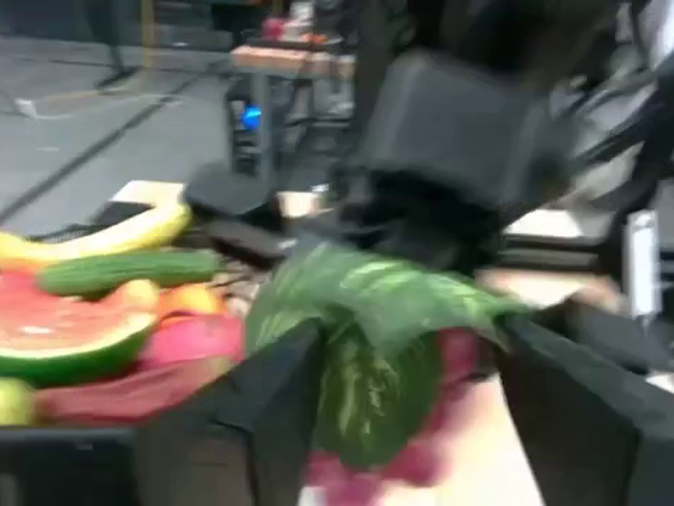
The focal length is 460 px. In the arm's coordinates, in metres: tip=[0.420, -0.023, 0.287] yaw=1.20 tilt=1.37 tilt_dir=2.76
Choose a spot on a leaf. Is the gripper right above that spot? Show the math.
Leaf: pixel (377, 316)
Going straight down, the gripper lands at: (408, 337)
Gap right in the picture ≈ -0.007 m
Gap up in the picture ≈ 0.002 m
Picture right, in the arm's axes = (cos(yaw), sin(yaw)) = (cos(1.20), sin(1.20)) = (0.362, 0.932)
Picture up, in the arm's axes = (-sin(yaw), cos(yaw)) = (-0.932, 0.362)
Move = gap right * picture right + gap up * picture up = -0.007 * (0.362, 0.932) + 0.002 * (-0.932, 0.362) = (-0.004, -0.006) m
New position = tip + move = (0.420, -0.023) + (-0.004, -0.006) = (0.416, -0.029) m
Distance to move = sqrt((-0.004)^2 + (-0.006)^2) = 0.007 m
Lined up (within 0.02 m)? 0.007 < 0.02, so yes
